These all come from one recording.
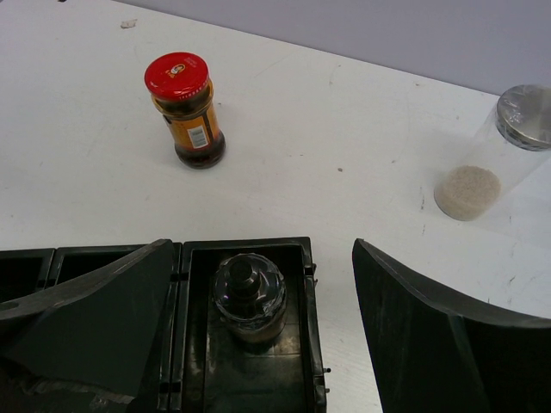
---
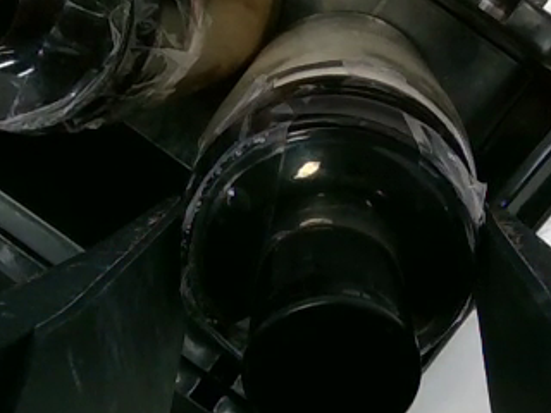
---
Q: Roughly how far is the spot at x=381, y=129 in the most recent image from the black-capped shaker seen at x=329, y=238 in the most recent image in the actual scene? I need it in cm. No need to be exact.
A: 2 centimeters.
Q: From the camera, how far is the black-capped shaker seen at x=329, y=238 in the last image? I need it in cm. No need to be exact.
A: 10 centimeters.
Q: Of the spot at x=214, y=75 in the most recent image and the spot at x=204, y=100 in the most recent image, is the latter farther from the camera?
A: Yes.
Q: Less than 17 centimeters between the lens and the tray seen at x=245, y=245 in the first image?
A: No.
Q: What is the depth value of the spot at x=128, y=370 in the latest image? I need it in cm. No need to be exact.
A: 11 centimeters.
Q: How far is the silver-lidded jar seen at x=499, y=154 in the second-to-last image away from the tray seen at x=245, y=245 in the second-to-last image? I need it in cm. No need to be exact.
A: 25 centimeters.
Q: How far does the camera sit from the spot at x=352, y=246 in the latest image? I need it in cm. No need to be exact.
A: 10 centimeters.
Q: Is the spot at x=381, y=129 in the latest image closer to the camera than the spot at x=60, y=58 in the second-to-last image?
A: Yes.
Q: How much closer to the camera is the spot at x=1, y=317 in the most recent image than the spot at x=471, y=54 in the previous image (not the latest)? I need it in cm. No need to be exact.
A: 38 centimeters.
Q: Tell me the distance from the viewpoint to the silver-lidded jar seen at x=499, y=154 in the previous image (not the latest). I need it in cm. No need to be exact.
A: 31 centimeters.
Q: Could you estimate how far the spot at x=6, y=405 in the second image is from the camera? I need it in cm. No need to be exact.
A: 8 centimeters.
